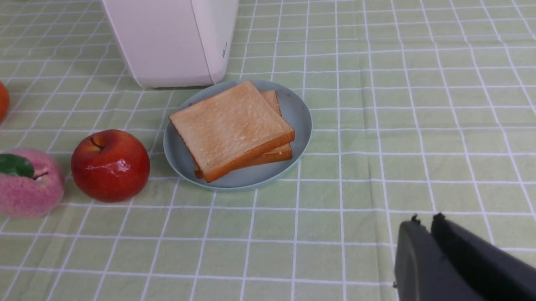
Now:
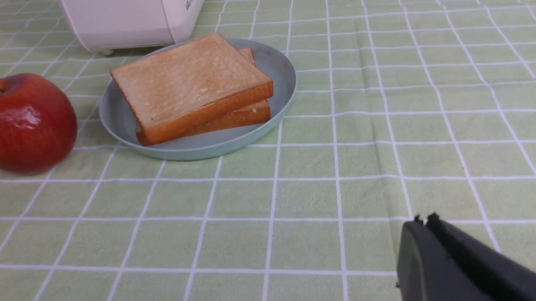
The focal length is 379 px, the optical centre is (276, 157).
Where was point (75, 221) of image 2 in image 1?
[158, 240]
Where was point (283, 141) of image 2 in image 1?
[302, 176]
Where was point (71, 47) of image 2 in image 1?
[123, 77]
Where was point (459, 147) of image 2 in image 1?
[431, 186]
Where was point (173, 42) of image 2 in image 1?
[212, 83]
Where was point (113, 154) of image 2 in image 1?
[177, 184]
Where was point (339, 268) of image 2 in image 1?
[341, 279]
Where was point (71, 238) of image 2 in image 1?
[158, 253]
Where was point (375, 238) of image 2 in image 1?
[366, 258]
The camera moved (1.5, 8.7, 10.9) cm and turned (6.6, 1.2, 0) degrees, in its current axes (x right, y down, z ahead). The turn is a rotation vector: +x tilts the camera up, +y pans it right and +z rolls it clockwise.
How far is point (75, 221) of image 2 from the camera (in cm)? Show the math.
In image 1: (158, 240)
Lens distortion: small
Without the rotation = (158, 240) rotated by (-6.6, -1.2, 0) degrees = (145, 288)
Disparity in x = 145 - 75 = 70 px
Pixels from centre = 145 - 276 = -131 px
Depth = (focal length × move right - pixels from centre × move ahead) / disparity = (379 × 1.5 - (-131) × 10.9) / 70 = (568.5 - (-1427.9)) / 70 = 1996.4 / 70 = 28.5 cm
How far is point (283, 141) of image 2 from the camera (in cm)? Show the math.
In image 1: (302, 176)
Lens distortion: small
Without the rotation = (302, 176) rotated by (-6.6, -1.2, 0) degrees = (294, 220)
Disparity in y = 220 - 141 = 79 px
Pixels from centre = 220 - 157 = 63 px
Depth = (focal length × move down - pixels from centre × move ahead) / disparity = (379 × 8.7 - 63 × 10.9) / 79 = (3297.3 - 686.7) / 79 = 2610.6 / 79 = 33.0 cm
